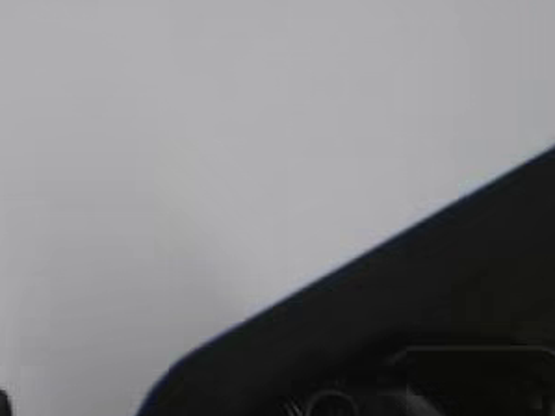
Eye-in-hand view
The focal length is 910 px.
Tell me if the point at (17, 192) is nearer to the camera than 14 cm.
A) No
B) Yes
A) No
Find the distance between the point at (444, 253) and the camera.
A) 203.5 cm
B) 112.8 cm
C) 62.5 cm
B) 112.8 cm
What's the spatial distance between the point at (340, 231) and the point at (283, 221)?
2.0 cm
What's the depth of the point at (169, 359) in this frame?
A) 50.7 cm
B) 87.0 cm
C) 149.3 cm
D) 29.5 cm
D) 29.5 cm
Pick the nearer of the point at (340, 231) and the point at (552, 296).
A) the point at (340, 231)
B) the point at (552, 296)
A) the point at (340, 231)
